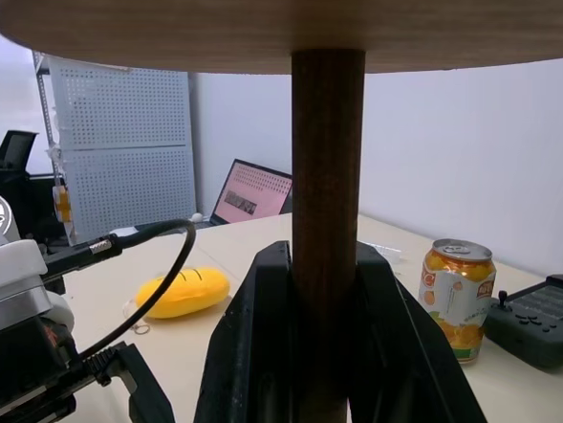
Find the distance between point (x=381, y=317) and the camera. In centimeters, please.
about 6.4 cm
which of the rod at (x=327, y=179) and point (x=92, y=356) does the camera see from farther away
point (x=92, y=356)
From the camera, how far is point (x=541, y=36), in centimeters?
about 6.1 cm
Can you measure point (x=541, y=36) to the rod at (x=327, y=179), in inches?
about 1.6 in
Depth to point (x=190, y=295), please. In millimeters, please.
about 431 mm
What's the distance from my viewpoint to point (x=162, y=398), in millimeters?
about 188 mm
